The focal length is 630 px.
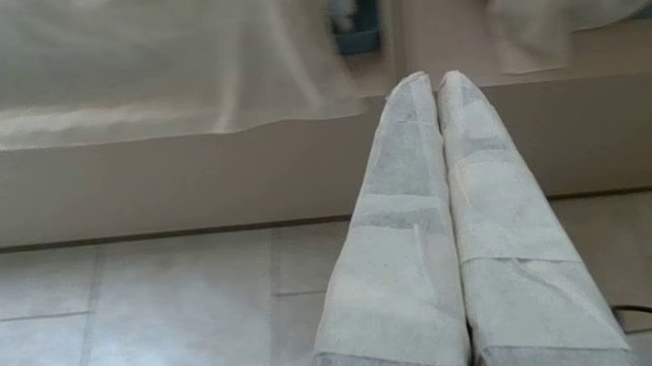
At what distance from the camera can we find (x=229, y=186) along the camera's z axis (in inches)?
40.56

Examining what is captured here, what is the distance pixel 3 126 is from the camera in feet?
2.846

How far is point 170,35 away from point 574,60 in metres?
0.518

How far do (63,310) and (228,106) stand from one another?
592 mm

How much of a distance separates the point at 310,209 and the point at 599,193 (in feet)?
1.731

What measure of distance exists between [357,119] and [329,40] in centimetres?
11.9

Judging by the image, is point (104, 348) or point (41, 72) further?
point (104, 348)

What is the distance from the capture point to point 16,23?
2.625ft

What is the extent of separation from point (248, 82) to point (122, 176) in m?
0.292

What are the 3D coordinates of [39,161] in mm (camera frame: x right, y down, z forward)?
(-402, -33, 931)

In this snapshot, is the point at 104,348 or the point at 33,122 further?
the point at 104,348

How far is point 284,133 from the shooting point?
0.886m

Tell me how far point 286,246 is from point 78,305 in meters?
0.380

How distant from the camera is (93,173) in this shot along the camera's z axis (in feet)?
3.181

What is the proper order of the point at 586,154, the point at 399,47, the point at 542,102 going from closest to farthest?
the point at 399,47 < the point at 542,102 < the point at 586,154

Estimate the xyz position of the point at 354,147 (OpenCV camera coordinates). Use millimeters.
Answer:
(42, -53, 928)

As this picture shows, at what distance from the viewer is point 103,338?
1155 mm

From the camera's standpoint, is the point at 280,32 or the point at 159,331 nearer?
the point at 280,32

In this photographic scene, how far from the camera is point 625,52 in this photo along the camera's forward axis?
794 millimetres

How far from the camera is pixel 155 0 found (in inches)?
29.93

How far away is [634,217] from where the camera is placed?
1106 millimetres

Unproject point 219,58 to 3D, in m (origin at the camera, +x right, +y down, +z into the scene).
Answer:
(-0.132, -0.157, 0.798)

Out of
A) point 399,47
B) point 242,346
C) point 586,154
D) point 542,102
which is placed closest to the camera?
point 399,47
